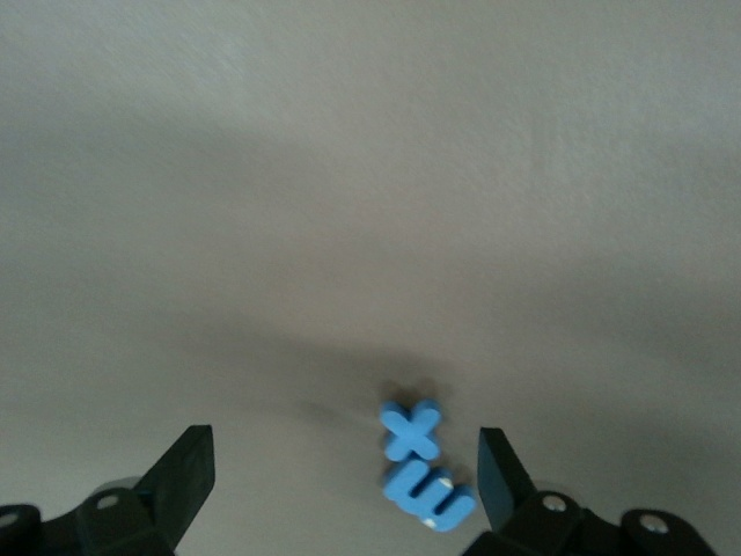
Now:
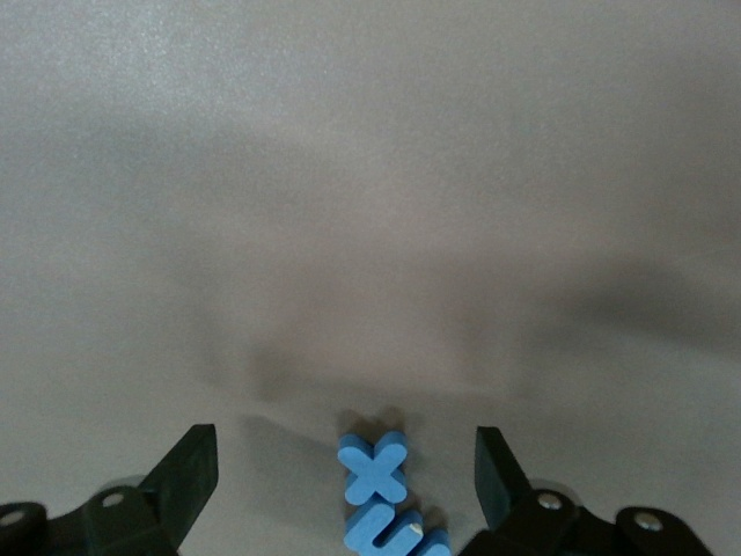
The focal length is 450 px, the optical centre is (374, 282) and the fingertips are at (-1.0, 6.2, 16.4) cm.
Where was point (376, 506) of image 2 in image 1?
[413, 462]
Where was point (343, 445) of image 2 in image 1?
[384, 409]
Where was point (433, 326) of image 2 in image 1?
[462, 310]
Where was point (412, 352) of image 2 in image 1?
[444, 332]
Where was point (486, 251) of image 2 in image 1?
[509, 246]
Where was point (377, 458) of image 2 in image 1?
[414, 421]
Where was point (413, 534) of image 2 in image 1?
[444, 487]
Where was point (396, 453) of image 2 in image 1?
[430, 417]
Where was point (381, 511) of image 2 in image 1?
[416, 467]
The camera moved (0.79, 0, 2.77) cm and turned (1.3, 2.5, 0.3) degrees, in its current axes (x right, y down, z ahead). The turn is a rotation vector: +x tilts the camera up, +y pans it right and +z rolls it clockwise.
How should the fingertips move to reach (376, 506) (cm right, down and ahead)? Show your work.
Match in image 1: (413, 462)
Lens distortion: small
Corrected for the turn = (413, 462) rotated by (-1.3, -2.5, -0.3) degrees = (395, 473)
Parallax in y = 473 - 506 = -33 px
Pixels from centre = 473 - 282 = 191 px
Depth = (focal length * move down - pixels from centre * move ahead) / parallax = (450 * 0 - 191 * 2.77) / (-33) = (0 - 529.07) / (-33) = -529.07 / (-33) = 16.0 cm
Right of the camera = (x - centre x) * depth / focal length = (376 - 374) * 16.0 / 450 = 0.1 cm
Down from the camera = (y - centre y) * depth / focal length = (506 - 282) * 16.0 / 450 = 8.0 cm
Offset = (right, down, depth) - fingertips = (0.1, 8.0, 16.0) - (-1.0, 6.2, 16.4) = (1.1, 1.8, -0.4) cm
Would the fingertips close on that exact spot? maybe
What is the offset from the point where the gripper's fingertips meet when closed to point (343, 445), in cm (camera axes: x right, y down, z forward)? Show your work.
Match in image 1: (384, 409)
Lens distortion: small
Corrected for the turn = (384, 409) rotated by (-1.3, -2.5, -0.3) degrees = (365, 420)
Parallax in y = 420 - 445 = -25 px
Pixels from centre = 420 - 282 = 138 px
Depth = (focal length * move down - pixels from centre * move ahead) / parallax = (450 * 0 - 138 * 2.77) / (-25) = (0 - 382.26) / (-25) = -382.26 / (-25) = 15.3 cm
Right of the camera = (x - centre x) * depth / focal length = (343 - 374) * 15.3 / 450 = -1.1 cm
Down from the camera = (y - centre y) * depth / focal length = (445 - 282) * 15.3 / 450 = 5.5 cm
Offset = (right, down, depth) - fingertips = (-1.1, 5.5, 15.3) - (-1.0, 6.2, 16.4) = (-0.1, -0.7, -1.1) cm
Would the fingertips close on that exact spot? yes
